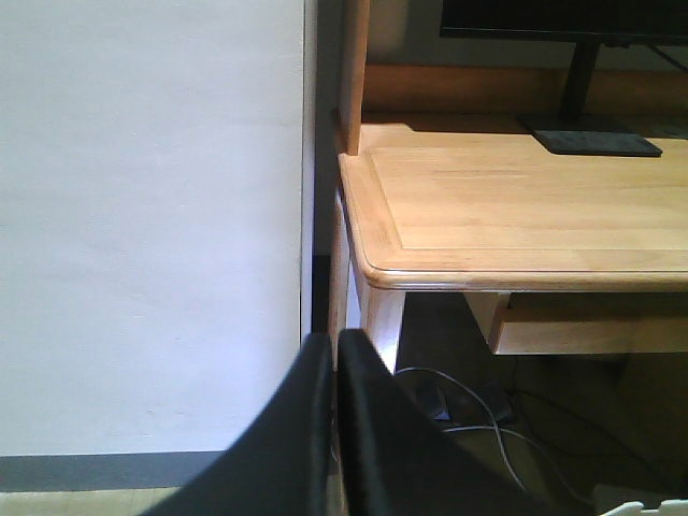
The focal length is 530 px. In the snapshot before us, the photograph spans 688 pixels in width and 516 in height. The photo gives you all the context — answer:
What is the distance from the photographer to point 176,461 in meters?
1.031

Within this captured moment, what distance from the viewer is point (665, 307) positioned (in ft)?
1.857

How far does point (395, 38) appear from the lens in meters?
0.931

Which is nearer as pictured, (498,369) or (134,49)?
(134,49)

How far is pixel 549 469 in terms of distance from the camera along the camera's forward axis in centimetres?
119.1

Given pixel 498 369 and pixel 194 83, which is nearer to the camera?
pixel 194 83

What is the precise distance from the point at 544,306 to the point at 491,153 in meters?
0.297

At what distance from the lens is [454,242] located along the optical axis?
558 mm

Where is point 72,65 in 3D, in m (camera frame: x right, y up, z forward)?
(-0.326, 0.214, 0.670)

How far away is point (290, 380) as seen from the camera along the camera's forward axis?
0.309 feet

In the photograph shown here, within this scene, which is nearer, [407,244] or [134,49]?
[407,244]

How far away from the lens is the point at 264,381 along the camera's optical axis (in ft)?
3.119

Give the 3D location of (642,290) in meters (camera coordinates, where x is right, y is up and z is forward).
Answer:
(0.306, -0.054, 0.534)

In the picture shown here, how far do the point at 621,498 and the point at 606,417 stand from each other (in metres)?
0.241

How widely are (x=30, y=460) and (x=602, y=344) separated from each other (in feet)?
3.302

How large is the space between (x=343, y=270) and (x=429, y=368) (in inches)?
29.61

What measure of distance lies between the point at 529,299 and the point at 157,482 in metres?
0.841

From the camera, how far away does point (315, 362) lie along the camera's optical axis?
0.328 feet

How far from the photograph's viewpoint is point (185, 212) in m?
0.781

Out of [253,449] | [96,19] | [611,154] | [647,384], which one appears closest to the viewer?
[253,449]

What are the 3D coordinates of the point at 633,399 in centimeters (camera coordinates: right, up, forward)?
(75.5, -41.1, 135.4)

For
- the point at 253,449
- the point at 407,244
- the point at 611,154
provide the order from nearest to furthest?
the point at 253,449
the point at 407,244
the point at 611,154

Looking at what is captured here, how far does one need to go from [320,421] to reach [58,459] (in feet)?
3.713
